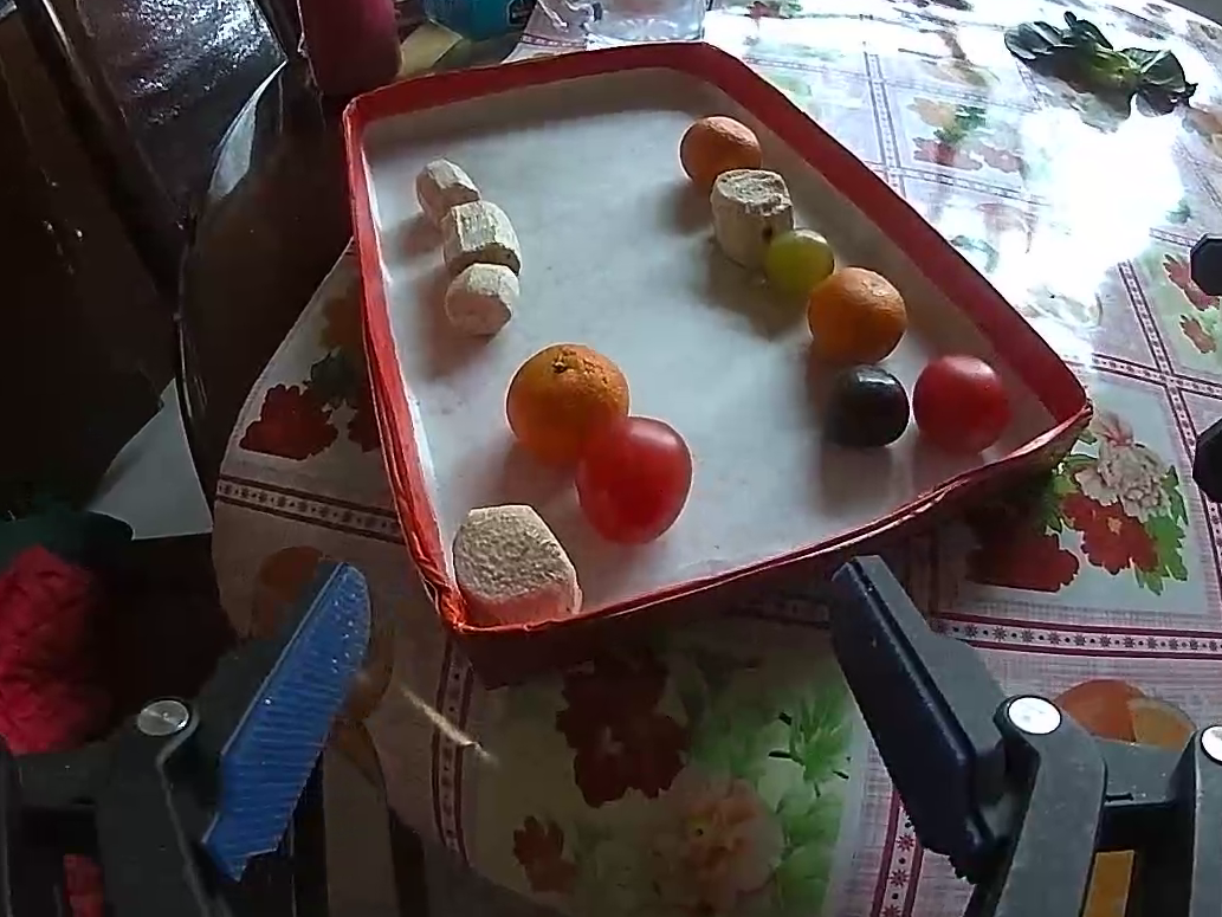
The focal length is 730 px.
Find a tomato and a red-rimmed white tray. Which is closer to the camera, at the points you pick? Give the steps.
Tomato: at (635, 470), depth ≈ 18.7 cm
Red-rimmed white tray: at (570, 143), depth ≈ 35.5 cm
Comparison: 18.7 < 35.5
Closer: tomato
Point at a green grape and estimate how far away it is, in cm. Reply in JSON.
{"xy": [800, 260], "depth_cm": 25.8}
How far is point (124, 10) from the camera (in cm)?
50.8
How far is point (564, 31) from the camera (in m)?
0.467
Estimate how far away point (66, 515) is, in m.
0.437
